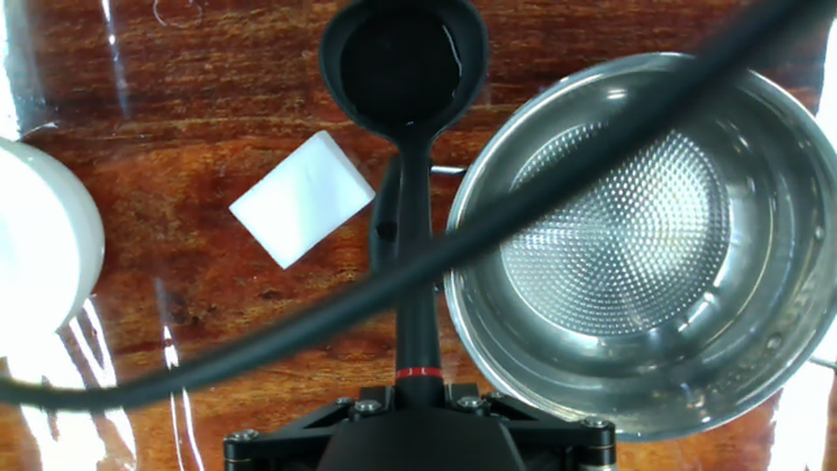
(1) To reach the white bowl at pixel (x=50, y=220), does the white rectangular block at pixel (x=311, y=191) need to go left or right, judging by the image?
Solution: left
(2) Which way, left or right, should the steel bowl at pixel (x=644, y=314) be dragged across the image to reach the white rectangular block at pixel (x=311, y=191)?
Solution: left
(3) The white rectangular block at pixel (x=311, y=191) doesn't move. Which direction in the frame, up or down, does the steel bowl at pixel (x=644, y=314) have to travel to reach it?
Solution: up
